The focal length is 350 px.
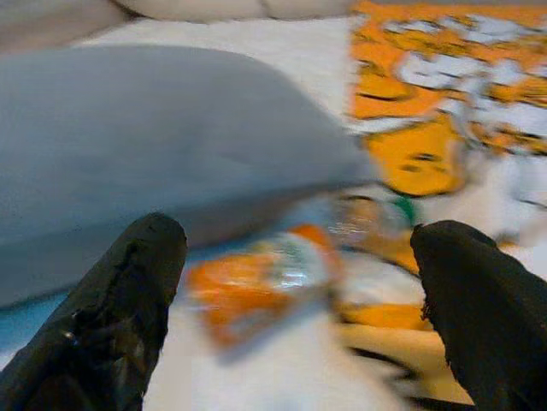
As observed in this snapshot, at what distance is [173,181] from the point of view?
0.630 feet

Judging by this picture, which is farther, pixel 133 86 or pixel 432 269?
pixel 133 86

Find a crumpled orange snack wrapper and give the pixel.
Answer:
(257, 283)

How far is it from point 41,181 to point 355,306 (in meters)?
0.190

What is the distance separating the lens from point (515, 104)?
0.420 m

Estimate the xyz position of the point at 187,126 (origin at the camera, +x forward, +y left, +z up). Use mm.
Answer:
(199, 49, 44)

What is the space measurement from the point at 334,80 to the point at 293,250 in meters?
0.417

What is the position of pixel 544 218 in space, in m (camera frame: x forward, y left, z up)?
(0.247, -0.195, -0.011)

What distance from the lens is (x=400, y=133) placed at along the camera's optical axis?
0.366 metres

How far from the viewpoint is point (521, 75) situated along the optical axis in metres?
0.496

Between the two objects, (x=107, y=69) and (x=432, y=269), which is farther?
(x=107, y=69)

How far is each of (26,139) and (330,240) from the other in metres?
0.182

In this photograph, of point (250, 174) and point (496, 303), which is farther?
point (250, 174)

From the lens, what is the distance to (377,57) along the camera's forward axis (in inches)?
23.78

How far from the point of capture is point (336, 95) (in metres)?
0.504

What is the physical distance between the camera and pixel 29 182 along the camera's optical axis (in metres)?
0.178

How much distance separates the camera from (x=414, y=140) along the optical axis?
1.152 ft

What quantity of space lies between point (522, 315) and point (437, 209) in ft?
0.801
